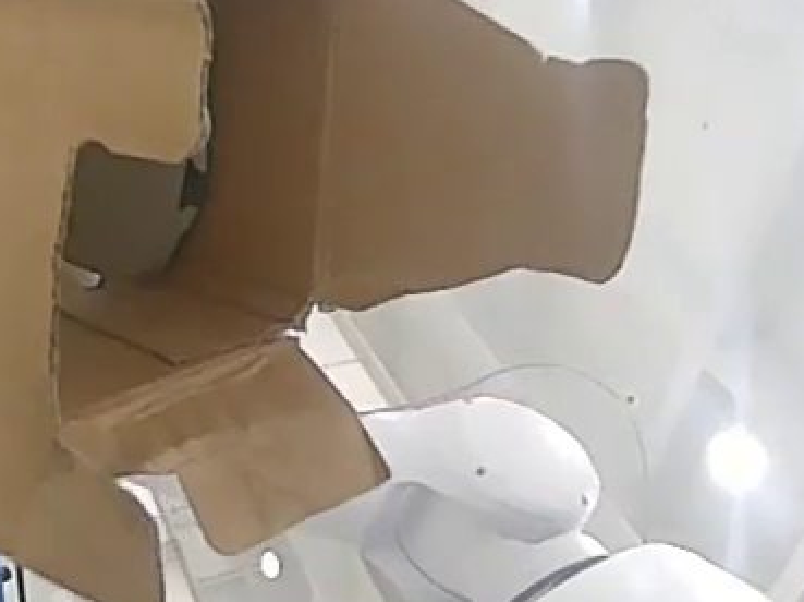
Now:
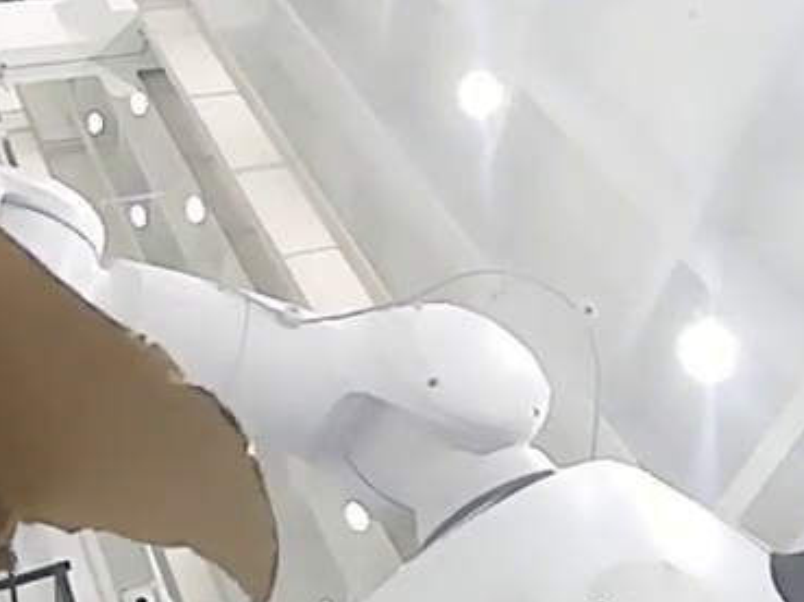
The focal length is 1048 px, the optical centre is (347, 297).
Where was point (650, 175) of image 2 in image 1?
[671, 282]
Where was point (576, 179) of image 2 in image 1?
[597, 288]
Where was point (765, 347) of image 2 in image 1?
[795, 453]
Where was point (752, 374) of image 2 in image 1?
[783, 480]
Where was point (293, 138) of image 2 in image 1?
hidden
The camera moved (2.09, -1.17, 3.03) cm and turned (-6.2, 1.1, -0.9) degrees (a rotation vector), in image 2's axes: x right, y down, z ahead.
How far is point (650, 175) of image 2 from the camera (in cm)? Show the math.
Same point in image 1: (671, 282)
Lens distortion: small
Corrected for the turn = (671, 282) rotated by (6.2, -1.1, 0.9) degrees = (652, 173)
Disparity in x = 652 - 650 = 2 px, too small to triangulate
Estimated depth: about 511.9 cm
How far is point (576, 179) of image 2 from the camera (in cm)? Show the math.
Same point in image 1: (597, 288)
Lens distortion: small
Corrected for the turn = (597, 288) rotated by (6.2, -1.1, 0.9) degrees = (578, 178)
Disparity in x = 578 - 576 = 2 px, too small to triangulate
Estimated depth: about 555.1 cm
